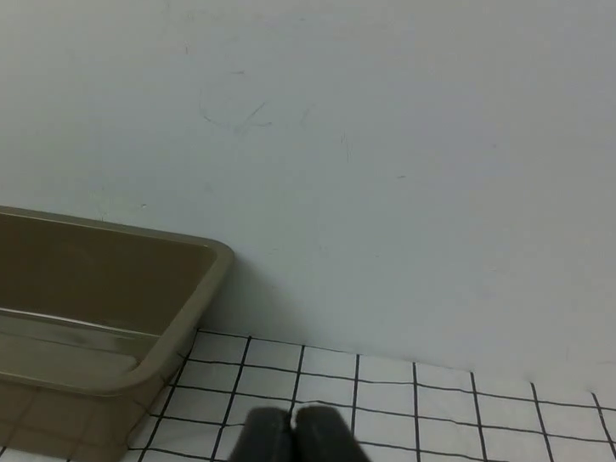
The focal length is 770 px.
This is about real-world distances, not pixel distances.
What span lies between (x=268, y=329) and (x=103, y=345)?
0.147m

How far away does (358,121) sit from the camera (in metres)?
0.597

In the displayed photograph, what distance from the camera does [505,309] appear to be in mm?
641

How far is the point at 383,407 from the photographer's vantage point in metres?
0.611

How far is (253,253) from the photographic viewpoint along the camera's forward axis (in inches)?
26.02

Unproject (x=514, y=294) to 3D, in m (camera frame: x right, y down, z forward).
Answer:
(0.167, 0.052, 0.633)

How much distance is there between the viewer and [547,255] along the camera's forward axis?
61.5 cm

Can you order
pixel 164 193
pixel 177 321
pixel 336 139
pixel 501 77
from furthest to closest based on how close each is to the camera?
pixel 164 193
pixel 336 139
pixel 501 77
pixel 177 321

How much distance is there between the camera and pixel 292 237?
2.125 feet

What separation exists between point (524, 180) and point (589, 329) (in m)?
0.141

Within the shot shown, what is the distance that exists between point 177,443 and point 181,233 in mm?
191

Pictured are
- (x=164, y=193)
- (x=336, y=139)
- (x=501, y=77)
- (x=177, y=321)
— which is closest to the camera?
(x=177, y=321)

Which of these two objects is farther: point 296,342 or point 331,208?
point 296,342

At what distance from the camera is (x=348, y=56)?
0.578 m

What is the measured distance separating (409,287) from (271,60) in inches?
8.55

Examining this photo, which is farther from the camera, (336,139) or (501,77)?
(336,139)

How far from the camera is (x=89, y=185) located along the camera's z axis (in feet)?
2.173

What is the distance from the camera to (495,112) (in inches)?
22.71

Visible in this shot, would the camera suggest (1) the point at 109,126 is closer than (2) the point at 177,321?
No

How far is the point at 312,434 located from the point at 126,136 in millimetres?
565

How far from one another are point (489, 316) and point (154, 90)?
0.331m

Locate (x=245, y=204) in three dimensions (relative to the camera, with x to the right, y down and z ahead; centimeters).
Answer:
(-5.2, -2.2, 64.4)

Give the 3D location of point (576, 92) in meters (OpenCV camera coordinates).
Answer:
(0.189, -0.097, 0.562)
